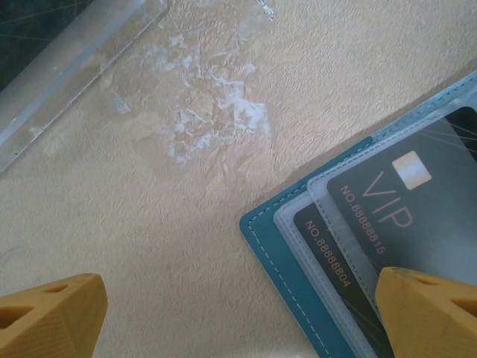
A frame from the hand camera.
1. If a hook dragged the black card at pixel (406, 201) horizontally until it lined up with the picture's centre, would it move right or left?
left
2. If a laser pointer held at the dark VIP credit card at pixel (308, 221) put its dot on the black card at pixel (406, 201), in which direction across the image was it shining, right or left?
right
